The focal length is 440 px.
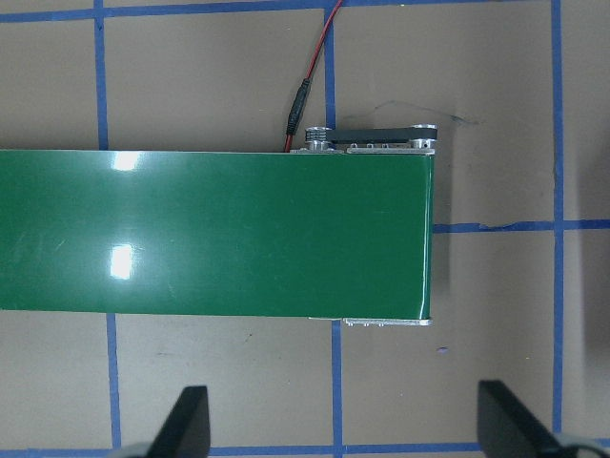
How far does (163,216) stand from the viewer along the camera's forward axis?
409 millimetres

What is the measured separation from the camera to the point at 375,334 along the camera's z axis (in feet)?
1.572

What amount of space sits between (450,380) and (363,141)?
0.276 m

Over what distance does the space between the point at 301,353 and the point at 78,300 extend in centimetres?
23.0

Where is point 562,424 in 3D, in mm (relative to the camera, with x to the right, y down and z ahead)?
(278, 218, 483)

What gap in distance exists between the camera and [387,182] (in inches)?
15.81

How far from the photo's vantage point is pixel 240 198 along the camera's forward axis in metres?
0.406

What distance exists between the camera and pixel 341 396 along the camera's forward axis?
1.584 feet

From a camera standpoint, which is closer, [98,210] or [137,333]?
[98,210]

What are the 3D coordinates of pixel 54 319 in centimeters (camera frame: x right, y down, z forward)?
(-28.0, 10.2, 48.1)

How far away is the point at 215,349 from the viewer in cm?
48.2

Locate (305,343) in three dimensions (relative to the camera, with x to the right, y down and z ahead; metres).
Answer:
(-0.006, 0.127, 0.480)

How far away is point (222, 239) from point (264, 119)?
0.463ft

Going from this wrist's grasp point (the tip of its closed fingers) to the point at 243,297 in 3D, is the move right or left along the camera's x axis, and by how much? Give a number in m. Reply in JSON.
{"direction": "left", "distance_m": 0.074}

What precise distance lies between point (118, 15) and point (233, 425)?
1.505 feet

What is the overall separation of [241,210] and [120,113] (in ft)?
0.607

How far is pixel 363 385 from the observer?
1.582 feet

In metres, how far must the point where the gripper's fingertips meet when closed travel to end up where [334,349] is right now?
0.329

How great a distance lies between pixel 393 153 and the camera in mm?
400

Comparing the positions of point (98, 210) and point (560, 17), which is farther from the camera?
point (560, 17)

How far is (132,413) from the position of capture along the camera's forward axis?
1.599ft

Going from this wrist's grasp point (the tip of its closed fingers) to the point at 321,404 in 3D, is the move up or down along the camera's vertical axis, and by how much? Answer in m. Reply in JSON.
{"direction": "down", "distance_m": 0.135}

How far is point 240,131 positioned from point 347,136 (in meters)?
0.122

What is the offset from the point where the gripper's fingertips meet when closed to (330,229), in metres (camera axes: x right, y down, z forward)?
(0.007, -0.057, 0.246)
